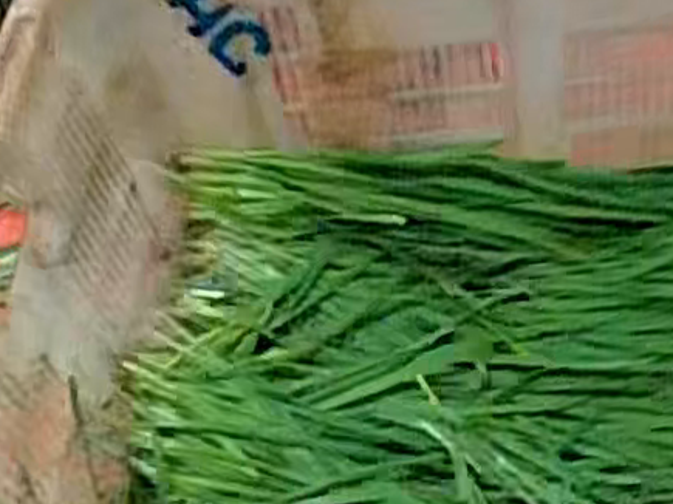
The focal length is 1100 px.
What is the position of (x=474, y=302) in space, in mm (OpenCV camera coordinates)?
(102, 37, 809)

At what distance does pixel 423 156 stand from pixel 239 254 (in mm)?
166

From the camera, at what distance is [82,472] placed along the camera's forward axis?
2.312ft

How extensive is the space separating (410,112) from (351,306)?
0.546 feet

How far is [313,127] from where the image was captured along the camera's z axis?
0.874m

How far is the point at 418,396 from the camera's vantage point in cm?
75.8

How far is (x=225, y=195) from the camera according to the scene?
0.871 metres

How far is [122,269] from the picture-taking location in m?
0.816

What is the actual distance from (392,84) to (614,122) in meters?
0.179

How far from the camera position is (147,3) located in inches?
31.35

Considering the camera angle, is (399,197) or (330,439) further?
(399,197)

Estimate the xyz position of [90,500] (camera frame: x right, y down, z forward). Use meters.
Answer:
(-0.152, 0.156, 0.701)

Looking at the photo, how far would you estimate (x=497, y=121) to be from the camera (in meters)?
0.870

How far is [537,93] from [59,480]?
447 millimetres

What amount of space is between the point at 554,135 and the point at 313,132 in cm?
19.1

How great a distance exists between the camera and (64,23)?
78.1 centimetres

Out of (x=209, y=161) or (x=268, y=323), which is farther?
(x=209, y=161)

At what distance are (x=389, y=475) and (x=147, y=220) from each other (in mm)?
275

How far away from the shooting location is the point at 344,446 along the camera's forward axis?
0.732 meters

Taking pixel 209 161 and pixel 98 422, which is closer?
pixel 98 422

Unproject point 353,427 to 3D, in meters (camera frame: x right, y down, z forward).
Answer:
(0.012, 0.119, 0.745)
